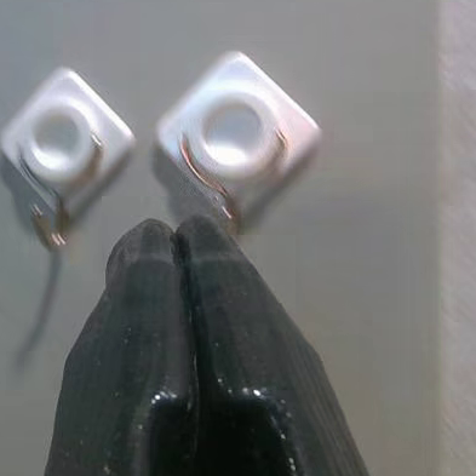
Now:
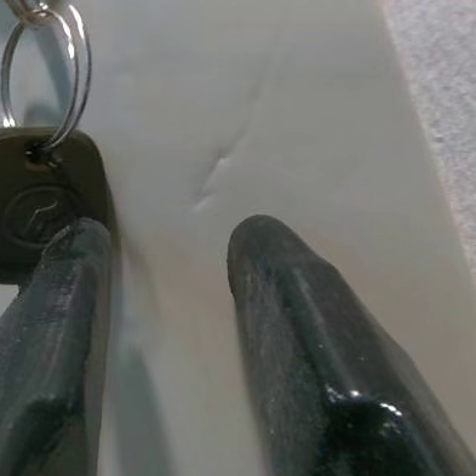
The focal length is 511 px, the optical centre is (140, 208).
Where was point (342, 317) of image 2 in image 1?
on the gripper
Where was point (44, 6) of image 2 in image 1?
[224, 218]
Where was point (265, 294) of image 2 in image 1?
on the gripper
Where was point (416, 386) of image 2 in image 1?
on the gripper
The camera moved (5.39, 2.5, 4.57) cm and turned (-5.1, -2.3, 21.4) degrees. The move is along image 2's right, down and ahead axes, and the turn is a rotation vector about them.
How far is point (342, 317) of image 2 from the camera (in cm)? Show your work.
Same point in image 1: it moves with the camera, so can't triangulate
Depth by eye ≈ 6.6 cm
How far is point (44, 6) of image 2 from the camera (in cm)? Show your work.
Same point in image 1: (224, 218)
Lens distortion: small
With the camera's turn undone = (224, 218) rotated by (5.1, 2.3, -21.4) degrees = (235, 138)
Disparity in x = 235 − 44 = 191 px
Pixels from centre = 235 − 140 = 95 px
Depth = (focal length × move right − pixels from centre × move ahead) ÷ disparity = (511 × 5.39 − 95 × 4.57) ÷ 191 = (2754.29 − 434.15) ÷ 191 = 2320.14 ÷ 191 = 12.1 cm
